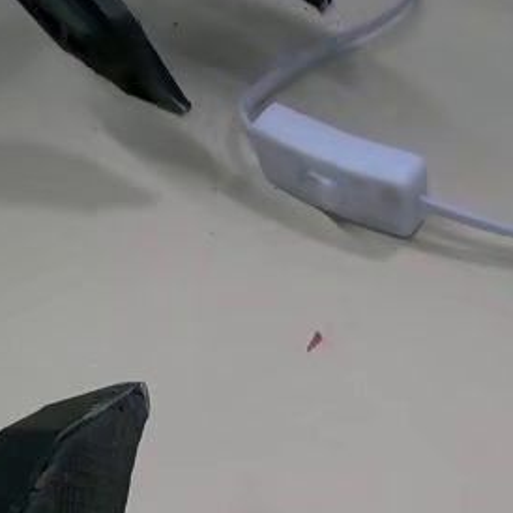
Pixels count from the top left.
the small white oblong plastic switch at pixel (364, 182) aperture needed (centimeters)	2.5
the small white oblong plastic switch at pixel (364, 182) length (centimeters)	5.8
